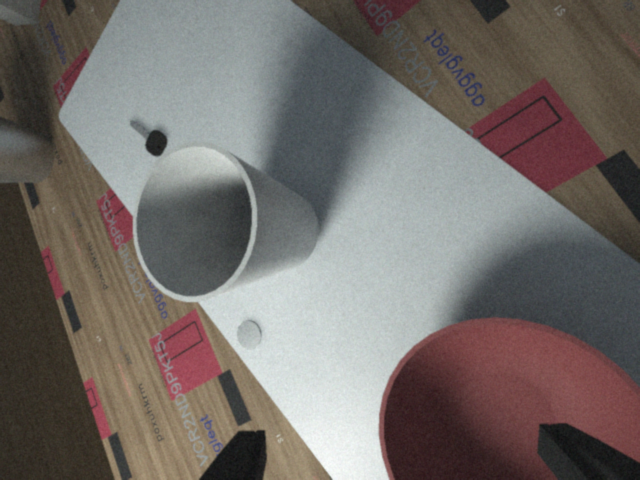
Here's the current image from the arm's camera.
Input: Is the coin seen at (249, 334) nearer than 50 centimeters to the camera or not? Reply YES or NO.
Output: YES
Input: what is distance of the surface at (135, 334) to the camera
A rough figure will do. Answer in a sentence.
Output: From where the picture was taken, the surface at (135, 334) is about 37 centimeters away.
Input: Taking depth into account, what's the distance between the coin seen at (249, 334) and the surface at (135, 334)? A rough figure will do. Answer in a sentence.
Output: The segment joining the coin seen at (249, 334) and the surface at (135, 334) has a length of 13 centimeters.
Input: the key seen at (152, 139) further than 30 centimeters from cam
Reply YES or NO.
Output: YES
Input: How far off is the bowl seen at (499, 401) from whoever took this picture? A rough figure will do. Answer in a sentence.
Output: The range from the camera to the bowl seen at (499, 401) is 23 centimeters.
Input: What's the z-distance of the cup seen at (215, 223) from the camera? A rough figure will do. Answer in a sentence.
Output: The depth at the cup seen at (215, 223) is 28 centimeters.
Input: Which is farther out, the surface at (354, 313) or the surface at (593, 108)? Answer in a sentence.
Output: Ranking the surface at (354, 313) and the surface at (593, 108) by depth, the farther comes out as the surface at (354, 313).
